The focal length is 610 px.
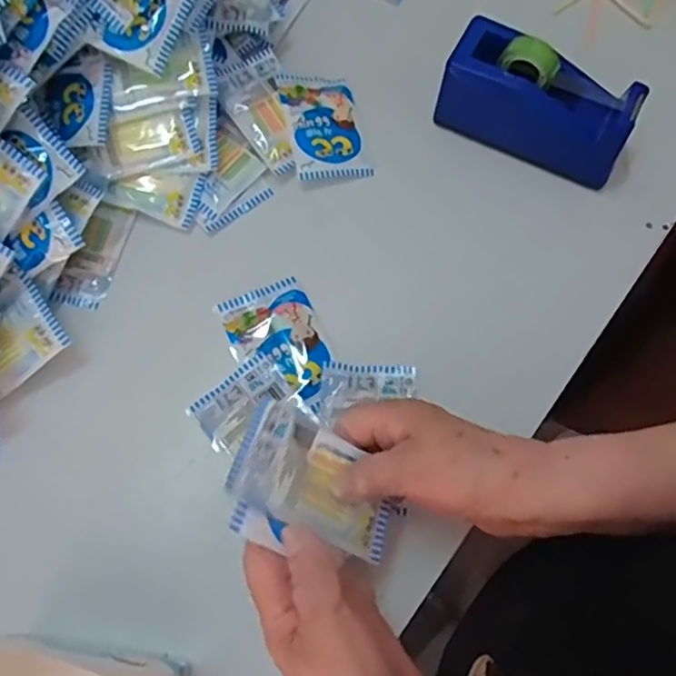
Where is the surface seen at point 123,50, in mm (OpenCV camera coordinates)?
(-153, -205, 437)

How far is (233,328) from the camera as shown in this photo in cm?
45.0

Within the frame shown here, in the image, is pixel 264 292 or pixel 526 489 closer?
pixel 526 489

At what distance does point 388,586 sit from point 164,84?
0.39 meters

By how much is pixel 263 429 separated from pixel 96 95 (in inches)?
11.38

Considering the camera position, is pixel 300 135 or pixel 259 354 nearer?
pixel 259 354

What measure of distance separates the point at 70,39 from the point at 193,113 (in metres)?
0.10

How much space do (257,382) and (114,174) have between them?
19.6 cm

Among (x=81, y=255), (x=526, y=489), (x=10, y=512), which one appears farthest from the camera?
(x=81, y=255)

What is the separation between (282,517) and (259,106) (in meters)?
0.33

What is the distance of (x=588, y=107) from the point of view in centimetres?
45.7

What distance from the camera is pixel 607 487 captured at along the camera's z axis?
299 mm

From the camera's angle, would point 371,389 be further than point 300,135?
No

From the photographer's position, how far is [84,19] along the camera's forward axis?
43.3cm

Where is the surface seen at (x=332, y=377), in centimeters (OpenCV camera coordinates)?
(-0.4, 2.8, 43.7)

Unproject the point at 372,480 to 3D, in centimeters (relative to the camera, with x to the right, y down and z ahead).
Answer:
(1.9, 7.7, 33.4)

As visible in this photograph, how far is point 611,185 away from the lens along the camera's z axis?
1.637 ft

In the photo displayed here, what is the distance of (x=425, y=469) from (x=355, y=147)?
292 millimetres

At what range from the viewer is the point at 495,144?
507 millimetres

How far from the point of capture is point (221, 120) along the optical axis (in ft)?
1.64

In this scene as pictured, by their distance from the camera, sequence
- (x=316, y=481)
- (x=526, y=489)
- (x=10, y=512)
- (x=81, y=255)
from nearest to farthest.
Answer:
(x=526, y=489) → (x=316, y=481) → (x=10, y=512) → (x=81, y=255)

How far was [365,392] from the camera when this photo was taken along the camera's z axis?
432 millimetres

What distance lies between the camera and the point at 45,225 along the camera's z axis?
428 millimetres
